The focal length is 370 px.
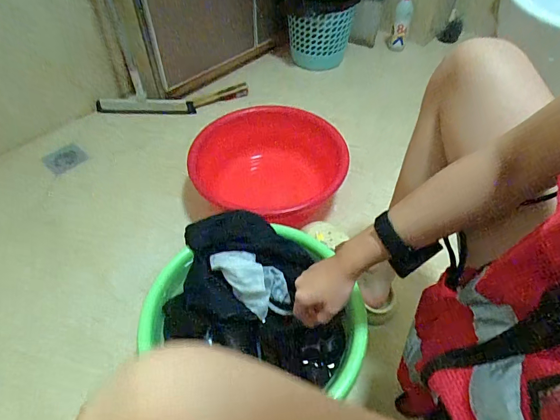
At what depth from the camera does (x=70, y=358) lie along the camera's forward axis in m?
0.690

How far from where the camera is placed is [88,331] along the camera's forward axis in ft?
2.343

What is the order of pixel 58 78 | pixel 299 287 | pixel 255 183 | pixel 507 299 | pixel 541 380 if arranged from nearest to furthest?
pixel 541 380
pixel 507 299
pixel 299 287
pixel 255 183
pixel 58 78

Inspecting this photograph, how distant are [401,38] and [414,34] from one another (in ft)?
0.201

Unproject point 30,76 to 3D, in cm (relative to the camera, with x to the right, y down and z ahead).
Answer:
(-67.6, -36.2, 101.0)

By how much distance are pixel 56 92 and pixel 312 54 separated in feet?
2.608

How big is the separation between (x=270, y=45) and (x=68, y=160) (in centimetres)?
76.9

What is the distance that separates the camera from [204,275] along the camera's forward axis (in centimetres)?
66.4

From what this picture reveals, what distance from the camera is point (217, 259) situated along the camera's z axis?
63.2 cm

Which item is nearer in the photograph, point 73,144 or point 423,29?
point 73,144

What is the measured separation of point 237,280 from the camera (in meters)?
0.607

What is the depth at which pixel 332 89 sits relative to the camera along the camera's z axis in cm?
143.3

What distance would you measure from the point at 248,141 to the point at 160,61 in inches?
16.75

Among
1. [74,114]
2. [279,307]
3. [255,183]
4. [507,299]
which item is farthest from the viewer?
[74,114]

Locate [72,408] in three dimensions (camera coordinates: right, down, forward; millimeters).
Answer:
(-355, 340, 637)

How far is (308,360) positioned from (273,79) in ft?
3.179

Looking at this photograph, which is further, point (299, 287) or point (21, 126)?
point (21, 126)

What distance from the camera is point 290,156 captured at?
906mm

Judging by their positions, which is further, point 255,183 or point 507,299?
point 255,183

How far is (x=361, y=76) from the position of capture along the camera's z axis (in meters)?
1.501

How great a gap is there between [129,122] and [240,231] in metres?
0.605

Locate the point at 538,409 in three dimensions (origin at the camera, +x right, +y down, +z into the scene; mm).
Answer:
(164, 127, 237)

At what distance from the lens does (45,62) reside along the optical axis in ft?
3.306
